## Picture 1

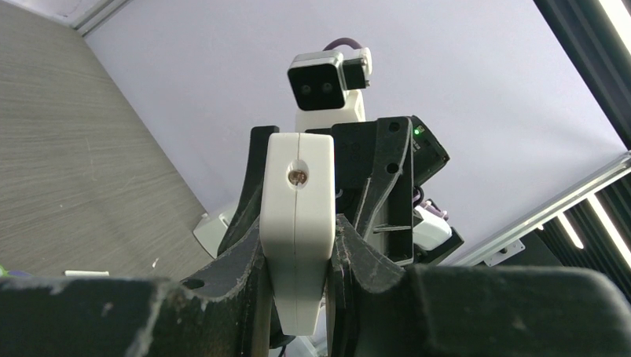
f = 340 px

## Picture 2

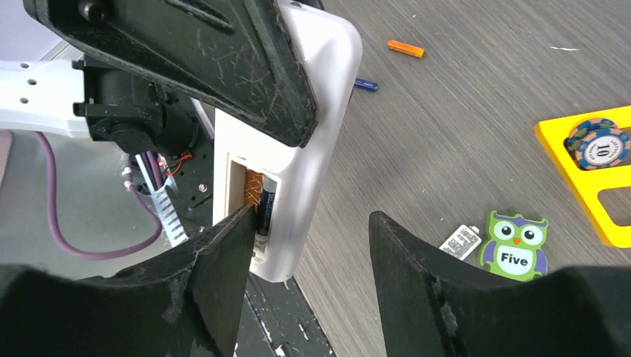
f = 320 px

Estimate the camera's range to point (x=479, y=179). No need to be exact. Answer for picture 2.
~0.33 m
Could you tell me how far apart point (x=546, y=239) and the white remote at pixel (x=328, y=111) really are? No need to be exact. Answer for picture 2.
~0.30 m
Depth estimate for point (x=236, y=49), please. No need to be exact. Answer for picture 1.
~0.82 m
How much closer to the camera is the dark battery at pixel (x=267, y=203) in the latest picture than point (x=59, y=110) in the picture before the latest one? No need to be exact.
0.43 m
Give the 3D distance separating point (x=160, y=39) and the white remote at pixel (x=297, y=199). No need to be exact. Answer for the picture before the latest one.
~0.89 m
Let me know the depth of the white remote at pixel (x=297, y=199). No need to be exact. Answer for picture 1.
~0.09 m
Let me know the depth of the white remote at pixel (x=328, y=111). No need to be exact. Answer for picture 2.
~0.11 m
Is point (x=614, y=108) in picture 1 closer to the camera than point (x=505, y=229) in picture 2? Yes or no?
No
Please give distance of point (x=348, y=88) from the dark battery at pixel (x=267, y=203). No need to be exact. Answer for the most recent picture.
~0.06 m
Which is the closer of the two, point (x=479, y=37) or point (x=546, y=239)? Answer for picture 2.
Point (x=546, y=239)
